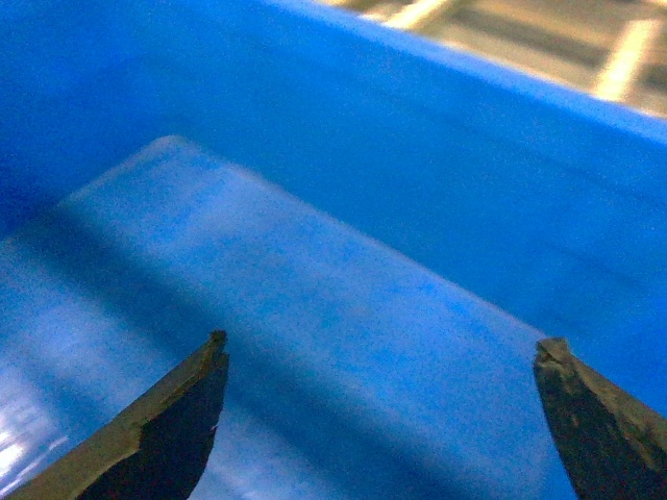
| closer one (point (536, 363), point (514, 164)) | point (536, 363) |
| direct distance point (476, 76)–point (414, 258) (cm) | 14.5 |
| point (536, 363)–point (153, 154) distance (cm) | 36.9 |
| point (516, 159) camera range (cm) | 20.9 |
